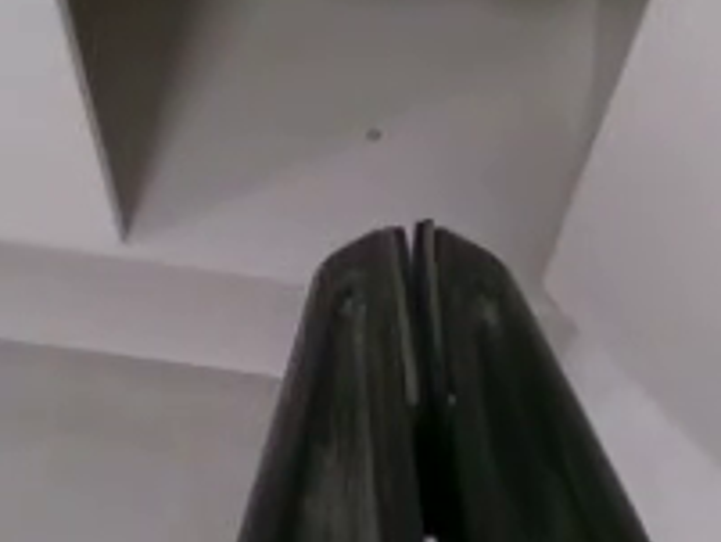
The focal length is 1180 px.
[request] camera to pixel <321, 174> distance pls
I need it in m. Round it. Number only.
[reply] 0.75
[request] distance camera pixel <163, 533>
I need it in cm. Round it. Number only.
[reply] 79
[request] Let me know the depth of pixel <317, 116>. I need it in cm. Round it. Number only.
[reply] 77
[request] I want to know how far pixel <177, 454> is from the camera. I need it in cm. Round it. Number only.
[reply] 80
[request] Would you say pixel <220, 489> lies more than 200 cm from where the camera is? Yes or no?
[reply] No
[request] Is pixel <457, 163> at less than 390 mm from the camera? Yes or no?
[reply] No
